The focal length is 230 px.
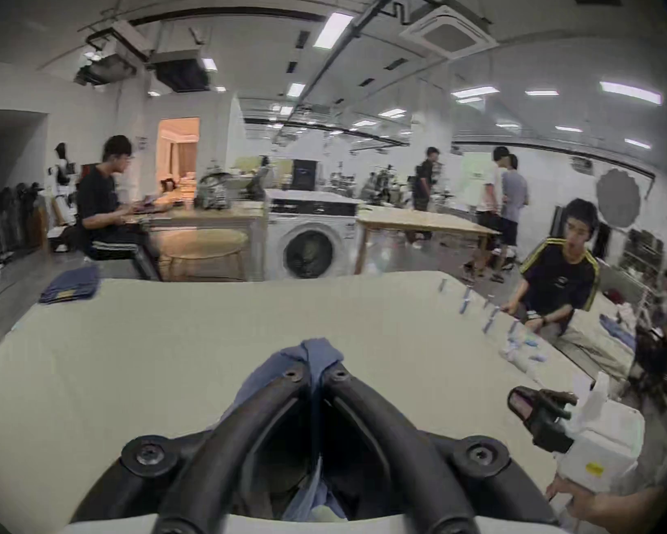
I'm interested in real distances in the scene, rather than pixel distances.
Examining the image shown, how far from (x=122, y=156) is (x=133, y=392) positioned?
1.456 m

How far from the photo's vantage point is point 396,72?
6.104 meters

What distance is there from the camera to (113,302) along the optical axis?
22.02 inches

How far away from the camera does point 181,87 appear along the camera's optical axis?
141.56 inches

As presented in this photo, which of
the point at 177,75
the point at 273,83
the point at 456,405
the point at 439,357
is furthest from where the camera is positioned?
the point at 273,83

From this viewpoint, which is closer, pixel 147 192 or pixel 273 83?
pixel 147 192

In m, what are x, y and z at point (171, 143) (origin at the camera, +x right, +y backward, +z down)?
(-4.366, -4.689, -3.366)

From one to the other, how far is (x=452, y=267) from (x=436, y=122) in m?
4.964

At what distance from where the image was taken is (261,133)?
6895 millimetres

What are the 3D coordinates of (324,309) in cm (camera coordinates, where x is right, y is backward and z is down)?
(-3.0, -80.8, 14.9)

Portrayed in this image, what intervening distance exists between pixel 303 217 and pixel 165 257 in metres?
1.010

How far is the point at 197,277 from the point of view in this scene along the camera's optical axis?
1991 mm

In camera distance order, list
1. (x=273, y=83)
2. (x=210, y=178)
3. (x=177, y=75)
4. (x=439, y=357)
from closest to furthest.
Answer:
(x=439, y=357), (x=210, y=178), (x=177, y=75), (x=273, y=83)

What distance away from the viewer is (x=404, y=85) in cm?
570.1

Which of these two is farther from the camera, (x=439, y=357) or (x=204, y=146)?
(x=204, y=146)

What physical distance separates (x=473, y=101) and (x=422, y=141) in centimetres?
316.7

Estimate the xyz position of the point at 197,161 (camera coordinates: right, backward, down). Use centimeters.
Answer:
(-342.5, -482.3, -269.4)

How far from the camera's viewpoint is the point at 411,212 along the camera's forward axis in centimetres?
225.8

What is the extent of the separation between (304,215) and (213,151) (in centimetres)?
520.5

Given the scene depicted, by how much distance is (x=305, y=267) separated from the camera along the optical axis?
5.180 feet

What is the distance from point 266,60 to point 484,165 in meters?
7.452

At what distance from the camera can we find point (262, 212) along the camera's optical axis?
138.0 cm
